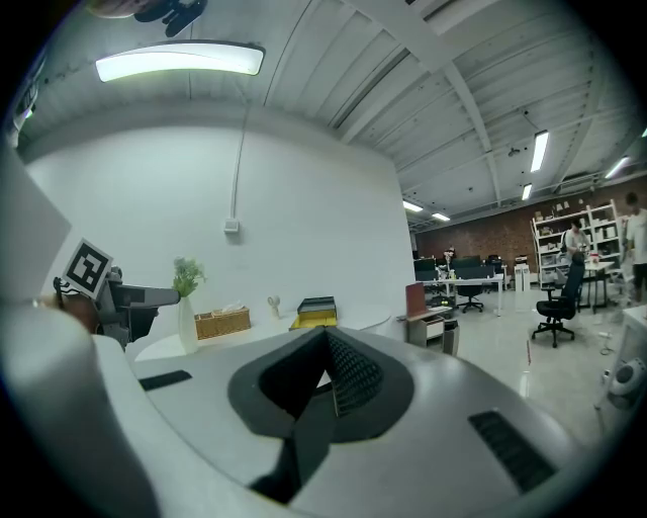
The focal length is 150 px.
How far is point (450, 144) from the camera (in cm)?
160.3
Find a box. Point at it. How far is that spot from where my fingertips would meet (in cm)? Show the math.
Where the fingertips would meet: at (315, 327), depth ≈ 10.7 cm
Box: at (316, 312), depth ≈ 79.3 cm
Ahead = object depth − fingertip depth = 79.3 − 10.7 = 68.6 cm
Right of the fingertips ≈ -3.7 cm
Down from the fingertips ≈ 25.2 cm
Straight-line distance = √(ahead² + right² + down²) = √(68.6² + (-3.7)² + 25.2²) = 73.2 cm
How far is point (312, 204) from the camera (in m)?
1.232
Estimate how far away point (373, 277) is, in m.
1.459
